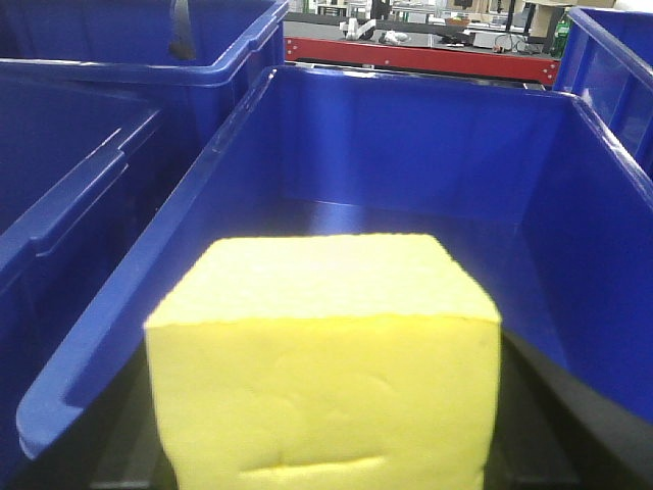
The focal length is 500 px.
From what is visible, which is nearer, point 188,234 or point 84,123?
point 188,234

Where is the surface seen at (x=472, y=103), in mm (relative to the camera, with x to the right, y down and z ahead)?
(166, -141, 573)

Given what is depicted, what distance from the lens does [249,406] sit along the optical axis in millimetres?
77

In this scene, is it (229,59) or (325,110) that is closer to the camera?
(229,59)

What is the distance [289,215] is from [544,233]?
0.296 metres

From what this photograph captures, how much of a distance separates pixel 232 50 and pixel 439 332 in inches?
20.72

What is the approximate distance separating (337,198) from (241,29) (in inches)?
13.45

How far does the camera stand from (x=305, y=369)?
7.6cm

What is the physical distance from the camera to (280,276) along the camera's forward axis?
0.089 metres

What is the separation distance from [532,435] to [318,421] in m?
0.034

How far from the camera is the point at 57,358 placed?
0.229 meters

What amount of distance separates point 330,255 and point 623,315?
0.372 meters

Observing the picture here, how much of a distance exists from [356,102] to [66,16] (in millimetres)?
543

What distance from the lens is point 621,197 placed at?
16.42 inches

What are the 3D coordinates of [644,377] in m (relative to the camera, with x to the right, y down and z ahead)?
(0.219, 0.103, 0.351)

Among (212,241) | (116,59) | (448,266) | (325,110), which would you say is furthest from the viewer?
(116,59)

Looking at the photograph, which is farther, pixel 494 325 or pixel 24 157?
pixel 24 157

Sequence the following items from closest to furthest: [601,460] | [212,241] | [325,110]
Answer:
[601,460] → [212,241] → [325,110]

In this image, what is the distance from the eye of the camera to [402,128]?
1.957ft

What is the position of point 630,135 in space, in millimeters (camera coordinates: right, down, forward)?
(414, -127, 694)

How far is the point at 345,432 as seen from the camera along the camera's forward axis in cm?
7.9

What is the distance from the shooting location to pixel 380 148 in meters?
0.614

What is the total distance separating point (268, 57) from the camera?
649 millimetres
